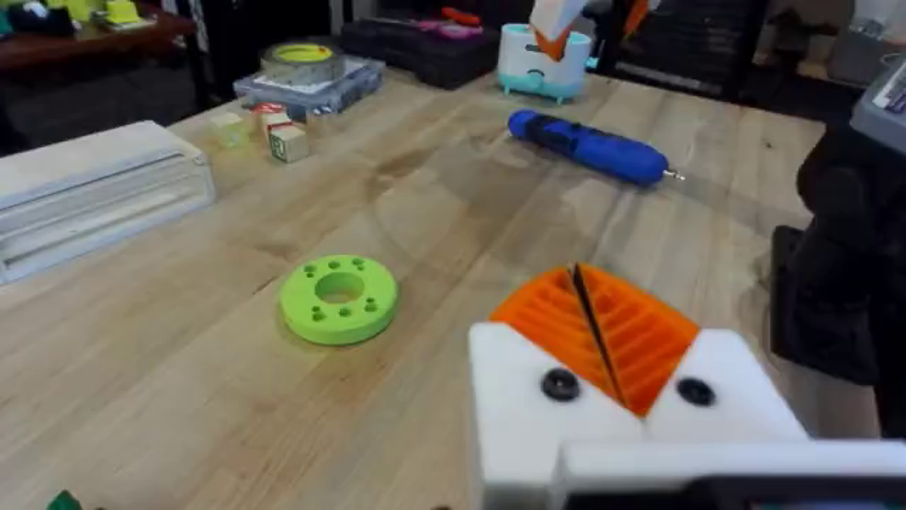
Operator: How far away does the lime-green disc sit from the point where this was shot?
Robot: It's roughly 417 mm from the lens.
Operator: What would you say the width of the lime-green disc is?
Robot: I'd estimate 86 mm.
